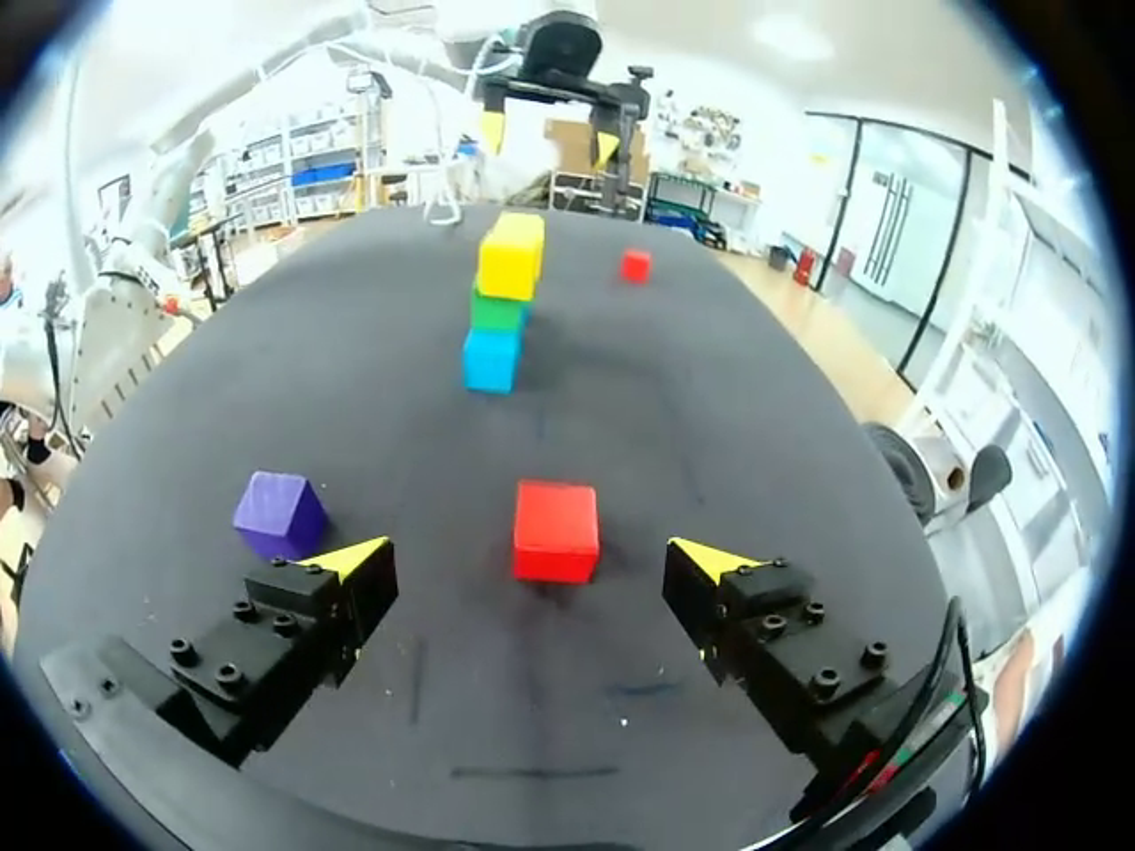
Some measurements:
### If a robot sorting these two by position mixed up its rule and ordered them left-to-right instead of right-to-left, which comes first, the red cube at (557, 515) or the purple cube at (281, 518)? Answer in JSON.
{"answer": "the purple cube"}

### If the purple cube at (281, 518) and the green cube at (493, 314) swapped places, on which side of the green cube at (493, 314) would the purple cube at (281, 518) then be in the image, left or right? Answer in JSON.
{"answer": "right"}

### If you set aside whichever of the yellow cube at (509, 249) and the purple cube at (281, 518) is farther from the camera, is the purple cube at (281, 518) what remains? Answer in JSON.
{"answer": "yes"}

